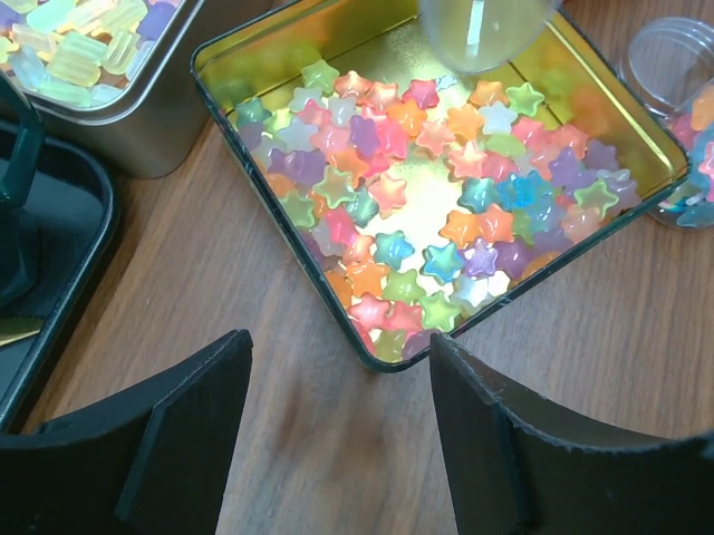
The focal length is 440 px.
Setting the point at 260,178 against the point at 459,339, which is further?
the point at 459,339

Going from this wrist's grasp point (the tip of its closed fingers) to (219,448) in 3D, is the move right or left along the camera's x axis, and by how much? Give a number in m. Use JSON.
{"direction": "left", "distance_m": 0.030}

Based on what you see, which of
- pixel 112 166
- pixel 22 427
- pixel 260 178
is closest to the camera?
pixel 260 178

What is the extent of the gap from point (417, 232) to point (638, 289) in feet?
0.403

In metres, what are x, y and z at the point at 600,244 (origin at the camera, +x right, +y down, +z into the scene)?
(0.130, -0.015, 0.237)

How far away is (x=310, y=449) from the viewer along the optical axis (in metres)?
0.206

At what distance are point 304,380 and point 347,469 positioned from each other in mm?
46

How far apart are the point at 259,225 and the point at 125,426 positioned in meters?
0.171

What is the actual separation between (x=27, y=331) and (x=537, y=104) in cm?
29.4

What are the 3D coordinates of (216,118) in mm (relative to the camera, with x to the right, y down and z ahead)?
(-67, -69, 197)

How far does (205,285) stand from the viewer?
225 mm

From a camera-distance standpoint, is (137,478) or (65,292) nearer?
(137,478)

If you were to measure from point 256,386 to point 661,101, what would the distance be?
11.24 inches

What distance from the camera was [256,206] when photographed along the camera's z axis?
23.7 centimetres

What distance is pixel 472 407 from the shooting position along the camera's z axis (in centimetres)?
9.6

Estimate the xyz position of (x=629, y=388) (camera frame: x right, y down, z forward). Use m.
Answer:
(0.134, 0.059, 0.217)

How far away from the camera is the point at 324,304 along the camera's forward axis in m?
0.224

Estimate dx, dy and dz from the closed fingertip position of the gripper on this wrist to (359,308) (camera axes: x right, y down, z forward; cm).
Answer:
(0.6, -0.6, 6.3)

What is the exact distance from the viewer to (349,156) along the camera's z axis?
0.774ft

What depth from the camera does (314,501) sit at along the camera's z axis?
20.0 centimetres

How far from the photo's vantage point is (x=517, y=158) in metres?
0.240

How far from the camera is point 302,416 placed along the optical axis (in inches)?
8.27

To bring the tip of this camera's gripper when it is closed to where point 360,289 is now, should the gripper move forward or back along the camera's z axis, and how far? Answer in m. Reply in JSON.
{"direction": "forward", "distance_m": 0.066}

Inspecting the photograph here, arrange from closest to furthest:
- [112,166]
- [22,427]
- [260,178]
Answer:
[260,178] → [22,427] → [112,166]

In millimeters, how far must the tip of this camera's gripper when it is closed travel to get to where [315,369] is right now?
74

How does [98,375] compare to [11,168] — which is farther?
[98,375]

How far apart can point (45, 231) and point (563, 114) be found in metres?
0.286
